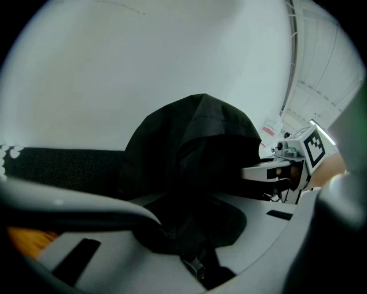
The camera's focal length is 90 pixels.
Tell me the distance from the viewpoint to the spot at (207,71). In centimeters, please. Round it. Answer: 18 centimeters
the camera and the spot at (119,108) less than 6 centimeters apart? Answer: no
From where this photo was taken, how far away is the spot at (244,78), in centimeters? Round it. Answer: 26 centimeters
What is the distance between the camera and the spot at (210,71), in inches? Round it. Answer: 7 inches
